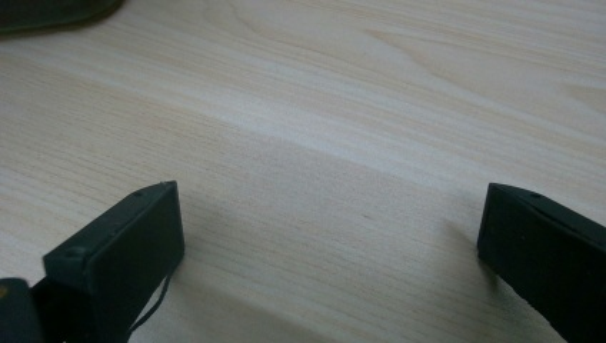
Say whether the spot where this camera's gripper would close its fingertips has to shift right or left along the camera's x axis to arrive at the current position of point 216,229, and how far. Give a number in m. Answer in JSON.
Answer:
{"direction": "left", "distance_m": 0.037}

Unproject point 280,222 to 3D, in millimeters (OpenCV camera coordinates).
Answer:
(-7, 17, 103)

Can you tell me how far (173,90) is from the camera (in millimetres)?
128

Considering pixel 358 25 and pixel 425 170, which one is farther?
pixel 358 25

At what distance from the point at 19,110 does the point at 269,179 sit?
0.105 meters

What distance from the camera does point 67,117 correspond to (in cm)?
12.1

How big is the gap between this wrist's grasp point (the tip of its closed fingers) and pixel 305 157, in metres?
0.014

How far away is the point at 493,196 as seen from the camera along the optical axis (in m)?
0.079

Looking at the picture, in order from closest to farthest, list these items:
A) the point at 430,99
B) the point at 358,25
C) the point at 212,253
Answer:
the point at 212,253 < the point at 430,99 < the point at 358,25

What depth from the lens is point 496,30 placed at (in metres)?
0.146

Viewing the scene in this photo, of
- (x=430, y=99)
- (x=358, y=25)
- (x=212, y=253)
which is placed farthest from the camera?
(x=358, y=25)

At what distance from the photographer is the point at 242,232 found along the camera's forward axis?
10.1 cm

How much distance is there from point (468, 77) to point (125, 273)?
141 mm

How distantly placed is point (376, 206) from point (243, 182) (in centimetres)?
4.7

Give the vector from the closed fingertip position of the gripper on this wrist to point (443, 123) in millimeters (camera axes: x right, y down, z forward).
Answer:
(46, -25, 9)

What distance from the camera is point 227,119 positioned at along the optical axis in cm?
12.1

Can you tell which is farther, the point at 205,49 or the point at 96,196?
the point at 205,49

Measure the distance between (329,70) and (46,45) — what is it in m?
0.128

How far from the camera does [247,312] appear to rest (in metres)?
0.090

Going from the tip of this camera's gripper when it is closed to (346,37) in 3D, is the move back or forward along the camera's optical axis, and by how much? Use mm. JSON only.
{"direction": "forward", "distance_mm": 30}

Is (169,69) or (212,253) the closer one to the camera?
(212,253)

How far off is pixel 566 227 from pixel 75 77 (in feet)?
0.565

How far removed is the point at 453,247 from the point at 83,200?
12.4cm

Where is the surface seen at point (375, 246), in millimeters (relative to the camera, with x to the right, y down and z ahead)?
(23, 24, 99)

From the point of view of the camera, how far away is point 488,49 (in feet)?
0.460

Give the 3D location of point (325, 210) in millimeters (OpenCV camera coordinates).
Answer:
(8, 13, 104)

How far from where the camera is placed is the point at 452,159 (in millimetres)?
114
